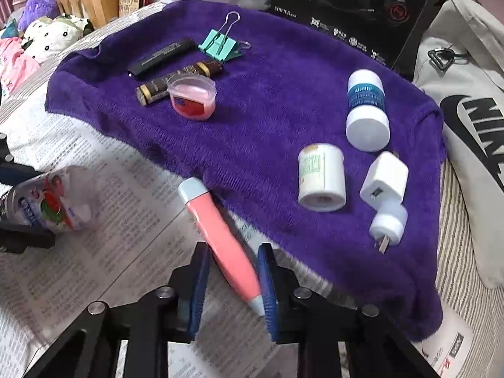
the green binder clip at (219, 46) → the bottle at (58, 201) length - 19.5 cm
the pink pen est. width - 1.4 cm
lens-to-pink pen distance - 11.6 cm
